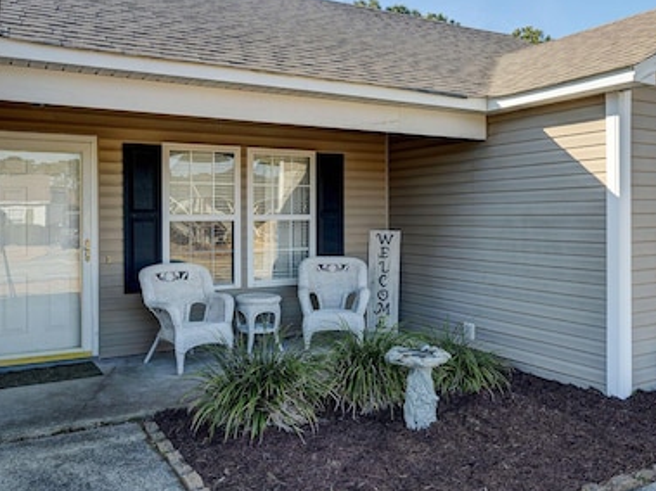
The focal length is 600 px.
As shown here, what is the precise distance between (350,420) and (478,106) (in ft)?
10.4

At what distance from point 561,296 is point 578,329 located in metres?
0.31

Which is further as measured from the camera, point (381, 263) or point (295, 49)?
point (381, 263)

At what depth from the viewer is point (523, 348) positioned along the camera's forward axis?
553 cm

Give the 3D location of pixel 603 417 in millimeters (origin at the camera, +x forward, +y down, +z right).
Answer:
(4296, 1260, 2023)

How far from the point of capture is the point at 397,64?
20.3 ft

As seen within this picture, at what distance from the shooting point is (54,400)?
4963 mm

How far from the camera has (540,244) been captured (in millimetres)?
5309

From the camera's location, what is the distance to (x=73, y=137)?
6045 millimetres

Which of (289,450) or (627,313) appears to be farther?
(627,313)

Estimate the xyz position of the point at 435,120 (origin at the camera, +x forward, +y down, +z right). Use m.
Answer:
(5.71, -1.23, 1.06)

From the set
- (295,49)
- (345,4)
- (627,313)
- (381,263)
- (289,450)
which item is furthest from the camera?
(345,4)

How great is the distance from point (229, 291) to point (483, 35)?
5.58 m

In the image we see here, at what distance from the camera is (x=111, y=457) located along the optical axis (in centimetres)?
394

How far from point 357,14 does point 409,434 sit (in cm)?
618

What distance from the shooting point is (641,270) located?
4.69 meters

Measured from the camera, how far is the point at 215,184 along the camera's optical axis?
673 centimetres

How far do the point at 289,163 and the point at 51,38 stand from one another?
3.39 m

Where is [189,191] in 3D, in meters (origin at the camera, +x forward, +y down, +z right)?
(6.60, -0.60, -1.49)

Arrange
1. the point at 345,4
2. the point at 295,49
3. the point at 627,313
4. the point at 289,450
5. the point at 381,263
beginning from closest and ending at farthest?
the point at 289,450 < the point at 627,313 < the point at 295,49 < the point at 381,263 < the point at 345,4

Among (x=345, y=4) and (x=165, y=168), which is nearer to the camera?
(x=165, y=168)

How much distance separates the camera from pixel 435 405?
424 cm

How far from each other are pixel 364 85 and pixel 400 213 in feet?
8.51
